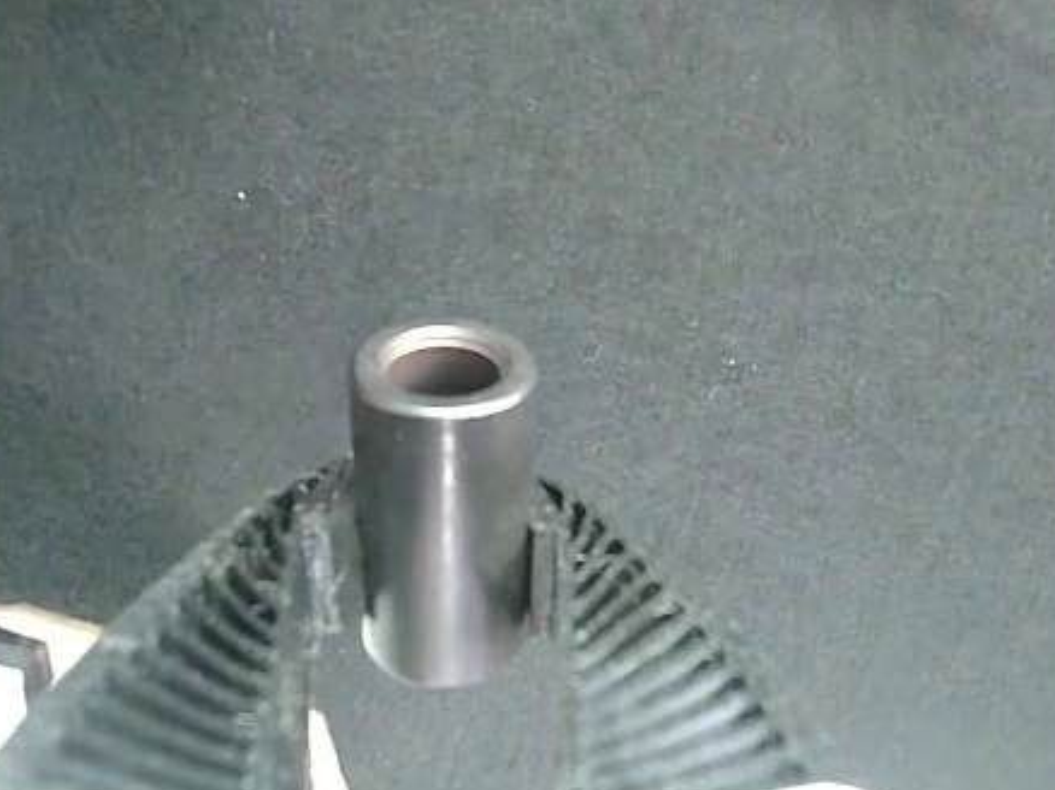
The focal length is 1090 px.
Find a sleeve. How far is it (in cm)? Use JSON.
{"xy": [441, 466], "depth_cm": 11.1}
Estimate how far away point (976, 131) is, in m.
0.249
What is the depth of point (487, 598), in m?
0.121
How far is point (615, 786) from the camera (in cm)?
8.6
